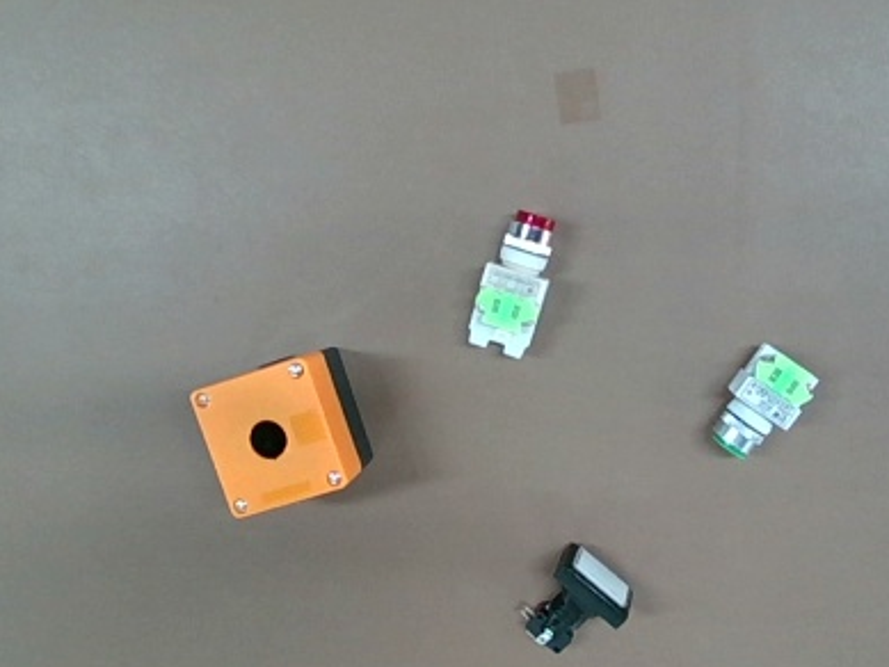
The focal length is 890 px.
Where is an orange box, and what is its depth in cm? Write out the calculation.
Location: (282, 428)
Opposite edges: (212, 458), (357, 408)
Size in pixels = √((357 - 212)² + (458 - 408)²) = 153 px
True size ≈ 8.6 cm
Depth = focal length × true size / size in pixels = 890 × 8.6 / 153 = 50.0 cm
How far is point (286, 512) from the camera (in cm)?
56.4
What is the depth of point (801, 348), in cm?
52.3
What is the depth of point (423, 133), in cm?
52.3
